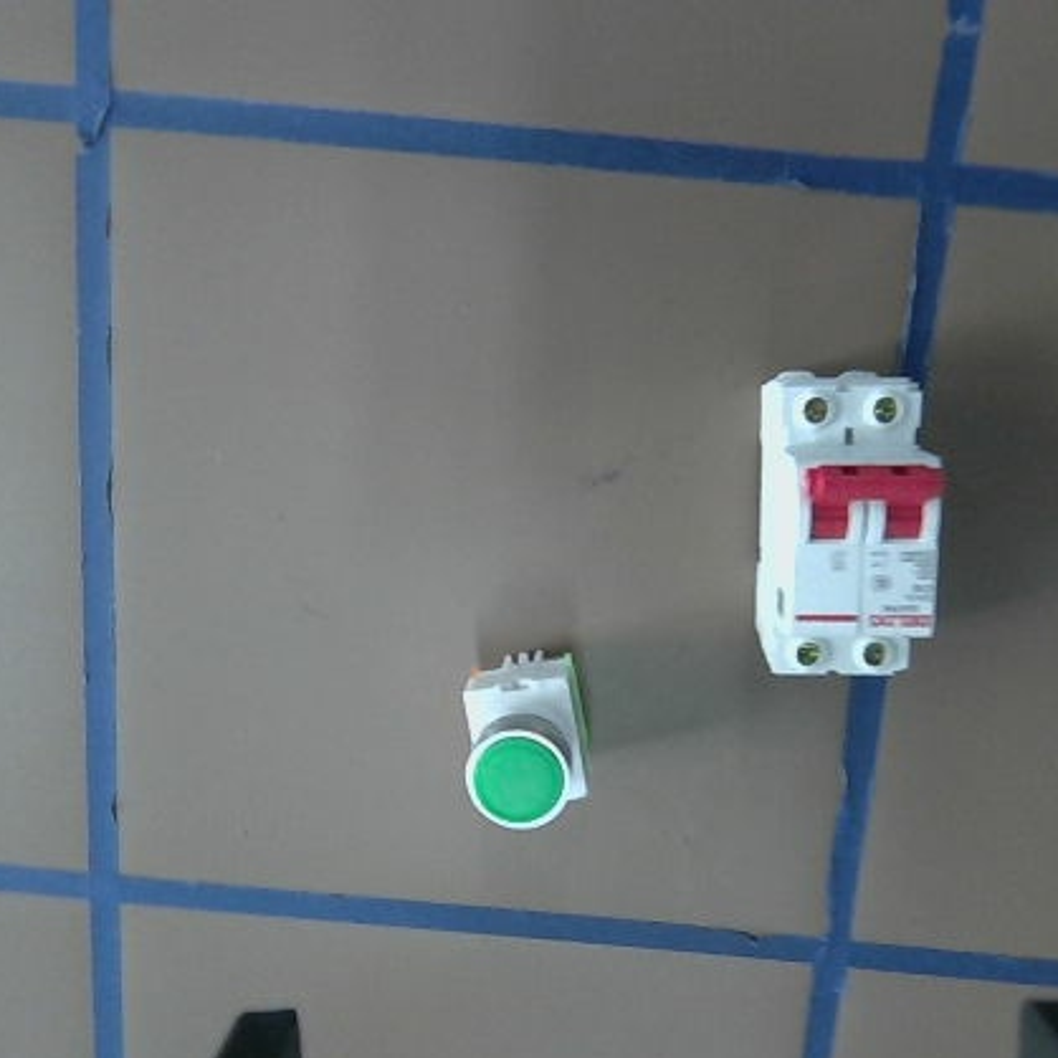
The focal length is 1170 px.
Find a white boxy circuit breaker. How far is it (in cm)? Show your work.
Location: (846, 580)
Opposite edges: (846, 670), (854, 372)
Span in pixels = √((854 - 846)² + (670 - 372)²) = 298 px
Actual span ≈ 7.8 cm
Distance from the camera = focal length × actual span / span in pixels = 1170 × 7.8 / 298 = 30.6 cm
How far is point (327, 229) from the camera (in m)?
0.33
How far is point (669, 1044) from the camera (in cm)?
38.8
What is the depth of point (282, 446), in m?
0.35
